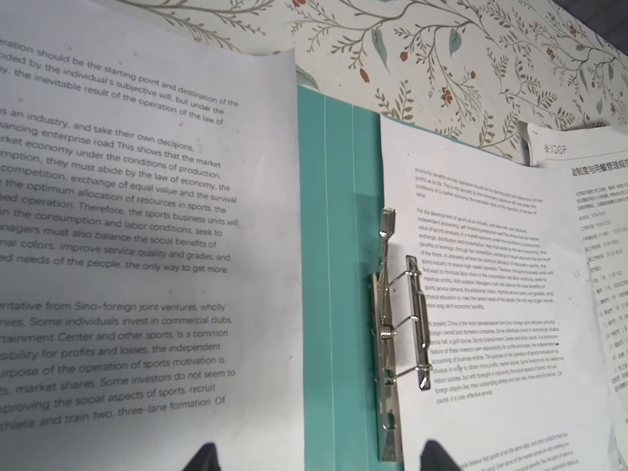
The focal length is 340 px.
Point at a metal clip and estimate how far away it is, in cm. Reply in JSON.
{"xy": [386, 390], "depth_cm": 18.5}
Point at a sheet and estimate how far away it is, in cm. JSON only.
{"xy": [69, 259], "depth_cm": 13.3}
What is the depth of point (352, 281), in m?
0.196
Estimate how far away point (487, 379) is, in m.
0.231
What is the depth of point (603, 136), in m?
0.414
